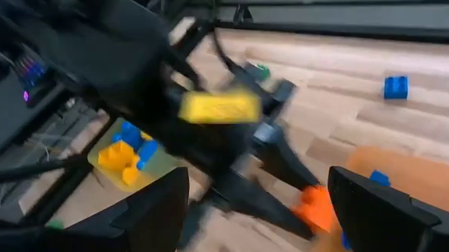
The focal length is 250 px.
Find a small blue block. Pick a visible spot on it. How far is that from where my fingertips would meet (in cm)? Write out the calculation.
Where the fingertips would meet: pixel (261, 177), depth ≈ 10.9 cm
Small blue block: pixel (396, 89), depth ≈ 39.5 cm
Ahead = object depth - fingertip depth = 39.5 - 10.9 = 28.6 cm
Right of the fingertips ≈ 24.0 cm
Down from the fingertips ≈ -8.8 cm
Distance = √(ahead² + right² + down²) = √(28.6² + 24.0² + (-8.8)²) = 38.4 cm
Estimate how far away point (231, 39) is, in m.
0.707
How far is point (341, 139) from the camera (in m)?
0.408
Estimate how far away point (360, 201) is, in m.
0.083
